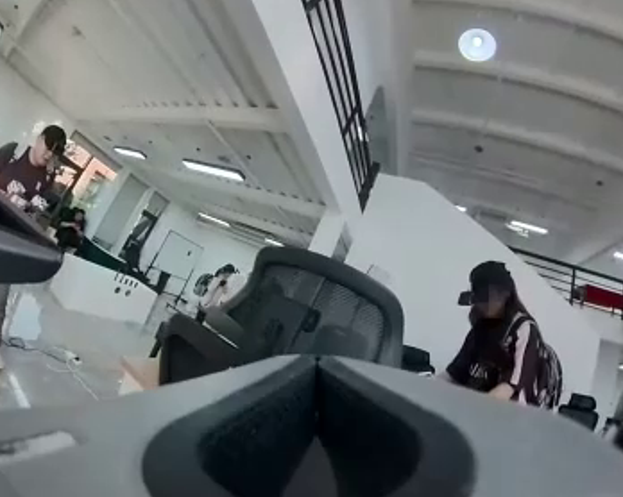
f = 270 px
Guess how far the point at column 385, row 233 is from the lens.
about 381.8 centimeters
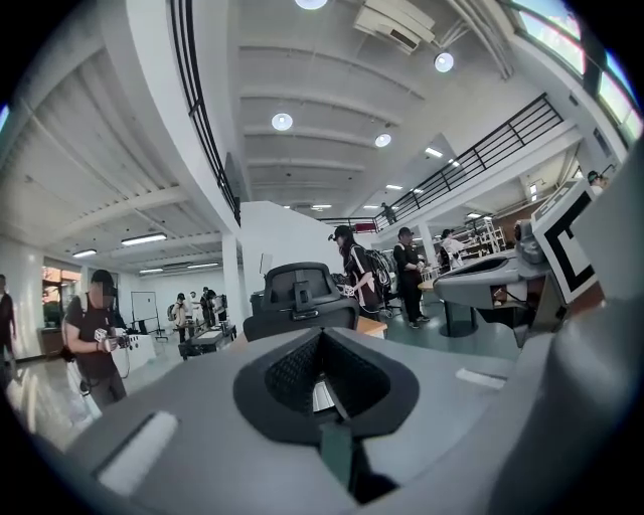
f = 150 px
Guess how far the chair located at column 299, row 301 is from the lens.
about 52.9 centimeters
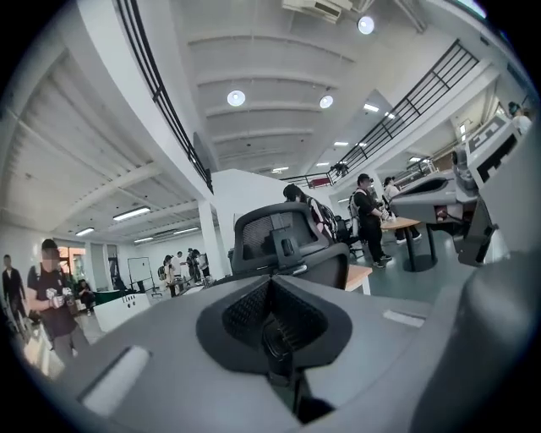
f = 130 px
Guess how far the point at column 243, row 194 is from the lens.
about 382.4 centimeters
